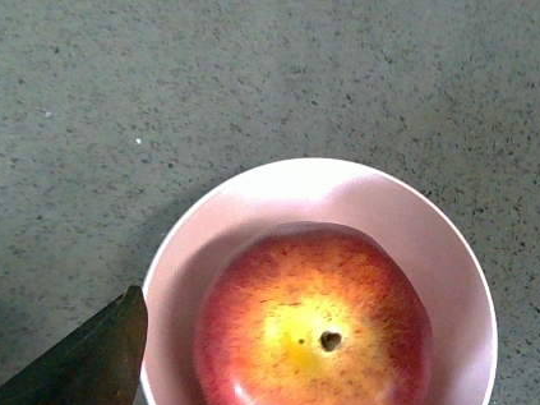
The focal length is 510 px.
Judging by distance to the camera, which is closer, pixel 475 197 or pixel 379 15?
pixel 475 197

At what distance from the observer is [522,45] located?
27.5 centimetres

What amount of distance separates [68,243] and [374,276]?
0.145 m

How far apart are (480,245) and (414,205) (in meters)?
0.060

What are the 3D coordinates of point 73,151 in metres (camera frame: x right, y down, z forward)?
(-0.095, -0.025, 0.252)

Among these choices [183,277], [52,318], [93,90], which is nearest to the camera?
[183,277]

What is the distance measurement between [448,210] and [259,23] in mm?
148

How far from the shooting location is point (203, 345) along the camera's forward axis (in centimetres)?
14.6

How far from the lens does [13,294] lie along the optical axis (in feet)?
0.714

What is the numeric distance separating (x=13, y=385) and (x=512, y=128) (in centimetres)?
24.5

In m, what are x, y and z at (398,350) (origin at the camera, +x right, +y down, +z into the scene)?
(0.035, 0.040, 0.137)

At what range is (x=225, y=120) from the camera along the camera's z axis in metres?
0.257

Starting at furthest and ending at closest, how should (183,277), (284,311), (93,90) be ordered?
(93,90) > (183,277) > (284,311)

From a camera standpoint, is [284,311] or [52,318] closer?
[284,311]

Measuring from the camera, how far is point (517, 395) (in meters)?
0.193

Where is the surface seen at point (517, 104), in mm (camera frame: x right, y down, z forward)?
(129, -51, 256)

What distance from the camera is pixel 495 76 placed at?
0.870ft

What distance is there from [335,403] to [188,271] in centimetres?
7.5

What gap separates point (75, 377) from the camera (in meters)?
0.077

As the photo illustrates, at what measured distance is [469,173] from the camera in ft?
0.784

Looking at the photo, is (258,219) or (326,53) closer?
(258,219)

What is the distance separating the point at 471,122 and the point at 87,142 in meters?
0.192

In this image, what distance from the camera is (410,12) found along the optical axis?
0.288m
